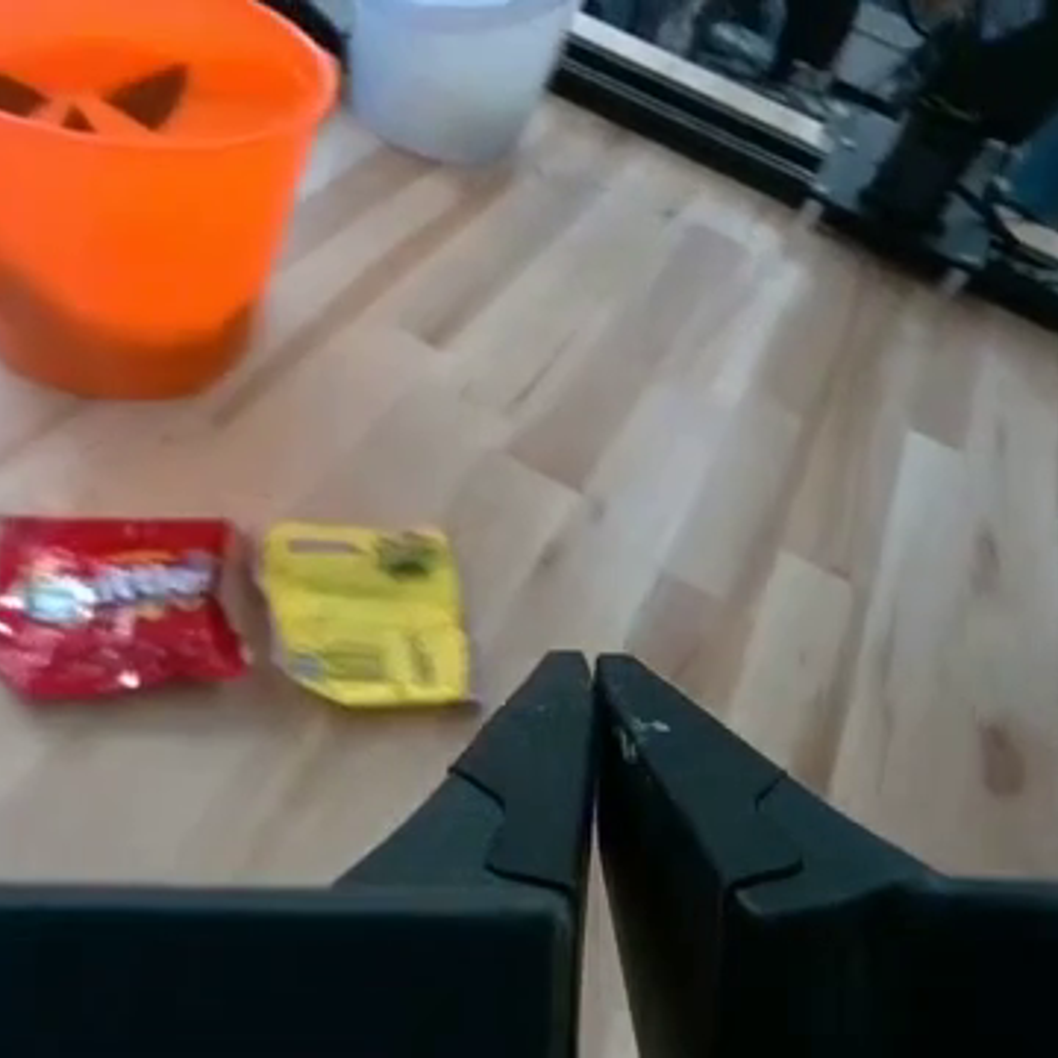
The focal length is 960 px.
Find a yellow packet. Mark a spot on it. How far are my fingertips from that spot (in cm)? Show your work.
Where the fingertips would meet: pixel (599, 703), depth ≈ 11.0 cm
Yellow packet: pixel (360, 583), depth ≈ 33.2 cm
Ahead = object depth - fingertip depth = 33.2 - 11.0 = 22.2 cm
Right of the fingertips ≈ -6.3 cm
Down from the fingertips ≈ -0.3 cm
Straight-line distance = √(ahead² + right² + down²) = √(22.2² + (-6.3)² + (-0.3)²) = 23.1 cm
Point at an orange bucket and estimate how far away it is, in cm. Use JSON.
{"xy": [136, 72], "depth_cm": 39.4}
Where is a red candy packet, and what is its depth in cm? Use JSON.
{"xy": [110, 627], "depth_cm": 29.3}
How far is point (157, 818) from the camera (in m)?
0.268
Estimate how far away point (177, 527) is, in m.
0.328
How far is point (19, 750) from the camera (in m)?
0.271
